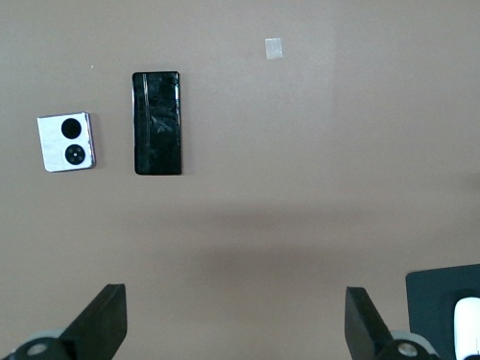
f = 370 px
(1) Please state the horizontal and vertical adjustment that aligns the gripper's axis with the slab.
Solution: 145 millimetres to the left; 75 millimetres up
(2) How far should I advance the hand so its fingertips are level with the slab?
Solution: 410 millimetres
